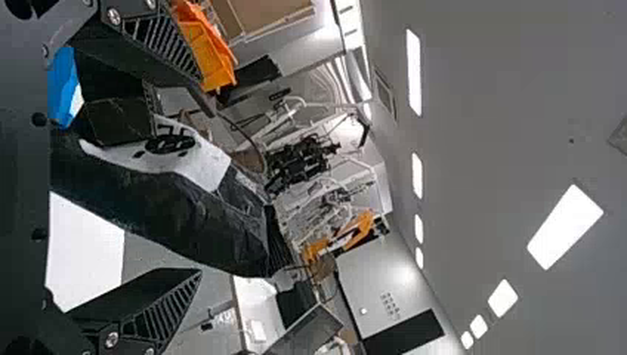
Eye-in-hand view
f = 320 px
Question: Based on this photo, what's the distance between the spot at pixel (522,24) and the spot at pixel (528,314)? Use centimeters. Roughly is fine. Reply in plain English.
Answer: Approximately 365 cm.

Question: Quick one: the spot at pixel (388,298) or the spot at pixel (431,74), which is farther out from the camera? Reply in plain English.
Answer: The spot at pixel (388,298), by depth.

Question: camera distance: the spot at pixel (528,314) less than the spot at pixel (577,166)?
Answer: no

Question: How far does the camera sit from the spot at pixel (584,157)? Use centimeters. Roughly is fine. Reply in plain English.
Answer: Roughly 215 cm.

